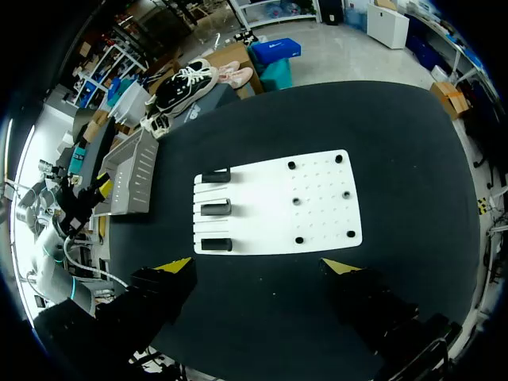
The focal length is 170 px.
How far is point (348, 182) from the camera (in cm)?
23.8
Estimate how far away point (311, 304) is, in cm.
22.6
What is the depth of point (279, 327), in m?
0.234
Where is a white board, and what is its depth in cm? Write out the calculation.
Position in the image: (265, 222)
Edges: (269, 160), (279, 253)
Apparent size = sqrt((279 - 269)^2 + (253 - 160)^2) = 94 px
Physical size: about 15.8 cm
Distance = focal length * physical size / apparent size = 170 * 15.8 / 94 = 28.6 cm
